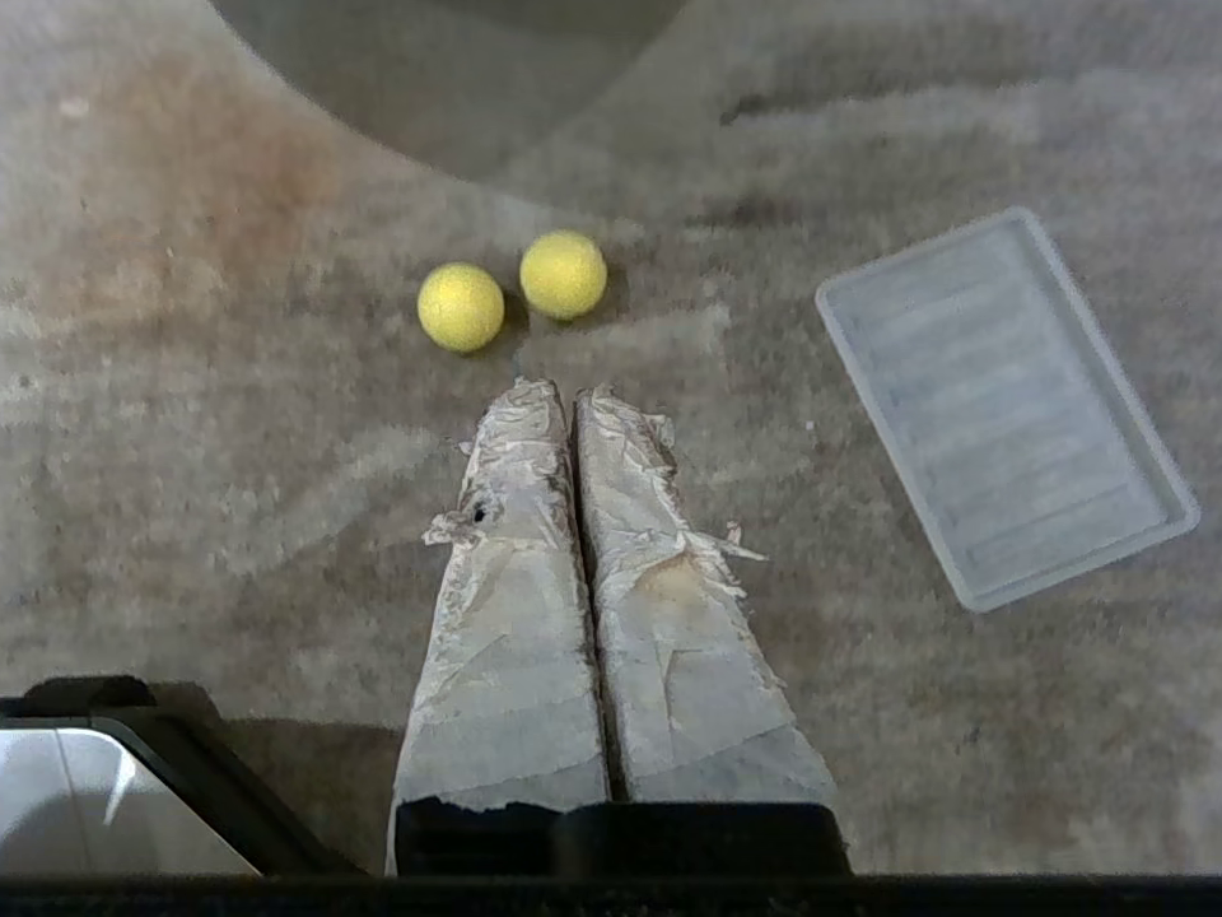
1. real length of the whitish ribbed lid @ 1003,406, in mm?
276 millimetres
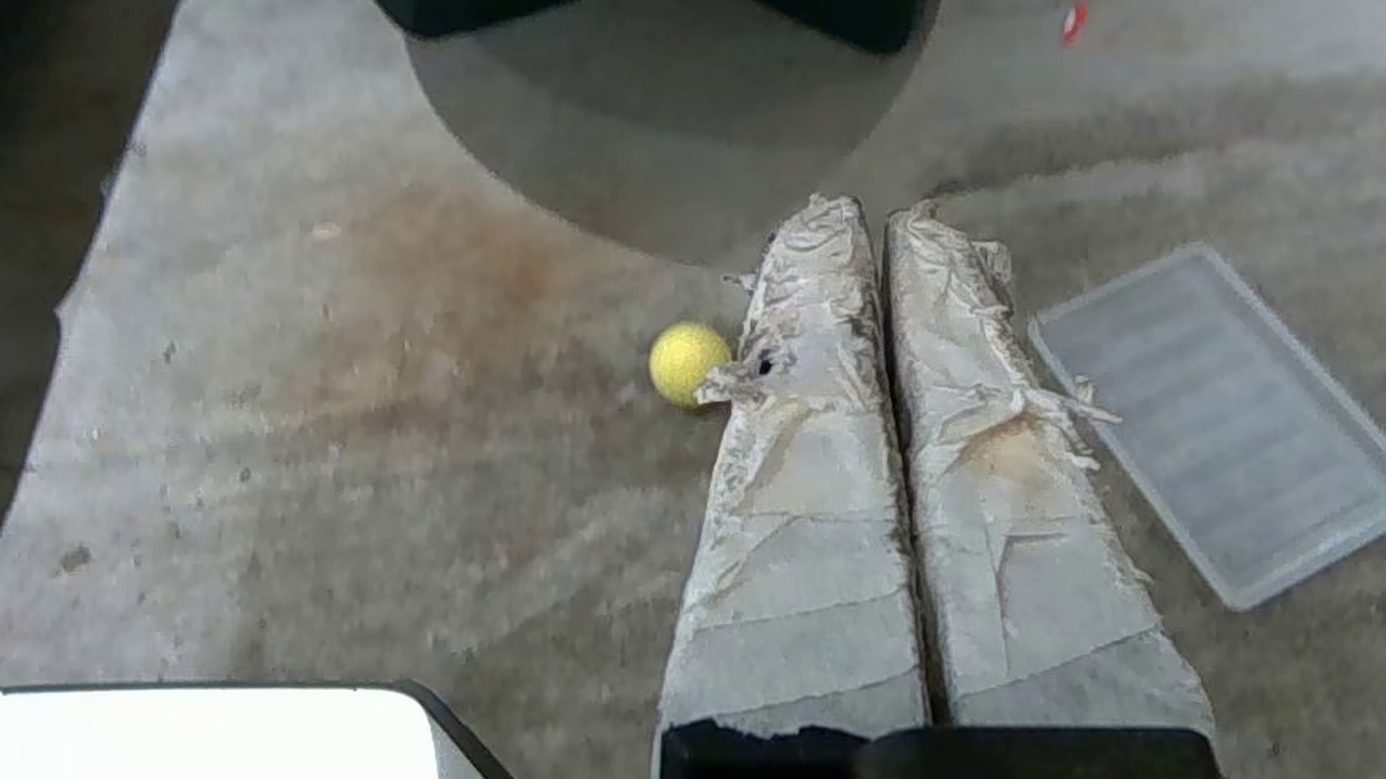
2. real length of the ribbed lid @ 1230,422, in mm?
273 millimetres
